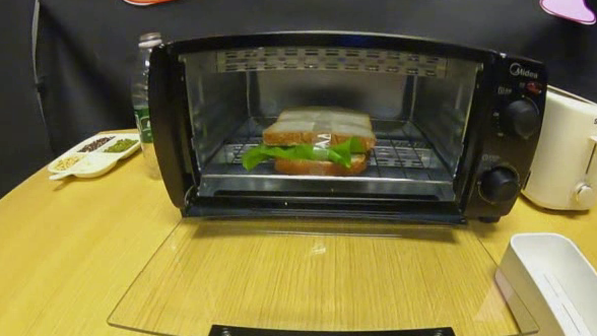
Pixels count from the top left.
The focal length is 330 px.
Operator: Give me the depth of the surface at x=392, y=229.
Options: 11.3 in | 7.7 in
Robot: 11.3 in
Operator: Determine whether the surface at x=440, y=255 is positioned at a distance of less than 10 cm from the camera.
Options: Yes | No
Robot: No
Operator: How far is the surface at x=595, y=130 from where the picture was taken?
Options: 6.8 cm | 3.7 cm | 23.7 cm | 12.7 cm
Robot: 23.7 cm
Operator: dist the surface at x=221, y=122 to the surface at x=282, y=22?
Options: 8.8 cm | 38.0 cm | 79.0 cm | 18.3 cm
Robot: 38.0 cm
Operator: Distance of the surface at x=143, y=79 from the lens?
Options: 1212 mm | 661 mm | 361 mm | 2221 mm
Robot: 361 mm
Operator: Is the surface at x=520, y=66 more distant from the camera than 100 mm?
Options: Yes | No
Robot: Yes
